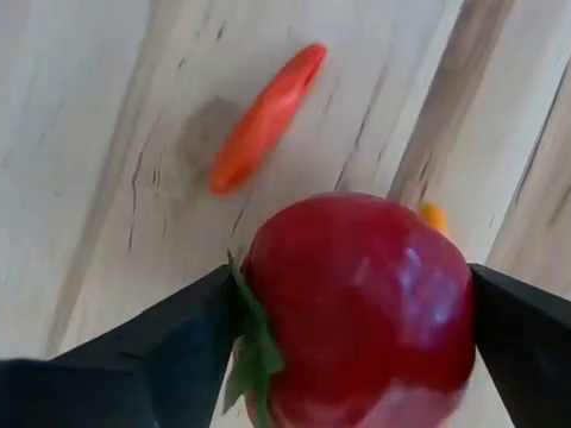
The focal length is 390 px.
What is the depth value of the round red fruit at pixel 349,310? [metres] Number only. 0.077
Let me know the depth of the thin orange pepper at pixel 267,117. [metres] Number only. 0.124
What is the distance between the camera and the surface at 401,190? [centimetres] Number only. 13.4
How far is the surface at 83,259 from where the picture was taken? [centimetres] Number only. 13.7
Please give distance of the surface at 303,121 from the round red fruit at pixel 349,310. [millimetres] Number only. 76
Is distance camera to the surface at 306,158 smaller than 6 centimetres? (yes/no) no
